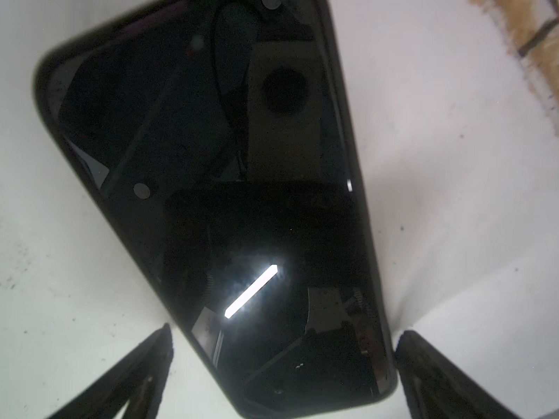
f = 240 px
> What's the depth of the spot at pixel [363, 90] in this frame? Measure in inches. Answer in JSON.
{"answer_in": 2.6}
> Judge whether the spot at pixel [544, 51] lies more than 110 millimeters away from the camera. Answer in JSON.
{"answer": false}
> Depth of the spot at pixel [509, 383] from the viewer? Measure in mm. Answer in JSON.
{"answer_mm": 115}
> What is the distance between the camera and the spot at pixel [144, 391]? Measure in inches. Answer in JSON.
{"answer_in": 3.4}
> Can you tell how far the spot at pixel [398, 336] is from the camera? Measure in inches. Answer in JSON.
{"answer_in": 4.1}
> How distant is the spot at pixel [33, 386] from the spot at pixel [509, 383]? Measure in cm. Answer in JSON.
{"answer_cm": 23.8}
